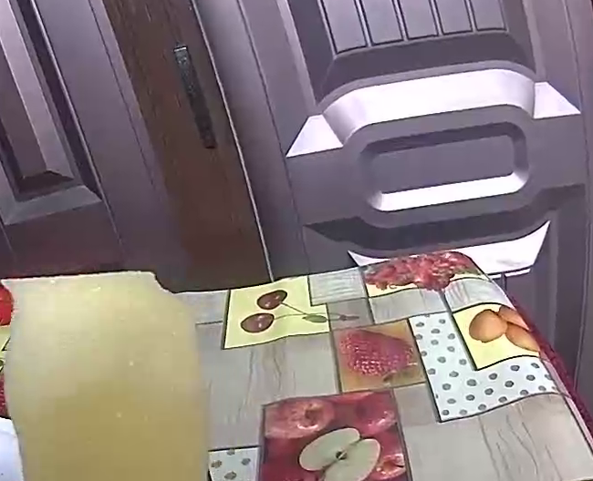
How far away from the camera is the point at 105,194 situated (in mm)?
939

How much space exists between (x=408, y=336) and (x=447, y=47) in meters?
0.495

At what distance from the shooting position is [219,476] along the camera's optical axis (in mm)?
433

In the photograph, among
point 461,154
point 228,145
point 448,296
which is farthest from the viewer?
point 461,154

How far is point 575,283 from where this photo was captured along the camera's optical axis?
978 millimetres

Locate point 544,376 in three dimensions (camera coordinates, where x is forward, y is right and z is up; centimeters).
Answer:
(47.3, 23.5, -11.2)

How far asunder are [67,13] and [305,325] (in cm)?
61.3

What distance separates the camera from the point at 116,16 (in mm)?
698

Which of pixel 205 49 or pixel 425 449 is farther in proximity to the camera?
pixel 205 49

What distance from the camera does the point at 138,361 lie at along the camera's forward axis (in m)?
0.070

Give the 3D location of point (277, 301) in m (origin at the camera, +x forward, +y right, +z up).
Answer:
(0.683, -0.022, -0.073)

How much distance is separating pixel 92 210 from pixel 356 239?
463 mm

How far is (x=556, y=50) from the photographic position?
828 mm

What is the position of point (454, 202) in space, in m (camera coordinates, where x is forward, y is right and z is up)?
(0.931, 0.272, 0.067)

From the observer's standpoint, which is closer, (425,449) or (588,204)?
(425,449)

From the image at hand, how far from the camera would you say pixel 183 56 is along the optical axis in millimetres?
720

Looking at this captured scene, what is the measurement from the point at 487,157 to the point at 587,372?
509 mm

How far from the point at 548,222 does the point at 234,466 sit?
0.744 meters

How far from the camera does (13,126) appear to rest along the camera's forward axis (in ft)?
2.926

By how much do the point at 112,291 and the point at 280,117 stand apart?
2.749 ft

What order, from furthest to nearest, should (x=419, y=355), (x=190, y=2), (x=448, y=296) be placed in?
(x=190, y=2)
(x=448, y=296)
(x=419, y=355)

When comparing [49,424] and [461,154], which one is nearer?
[49,424]

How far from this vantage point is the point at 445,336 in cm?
56.3
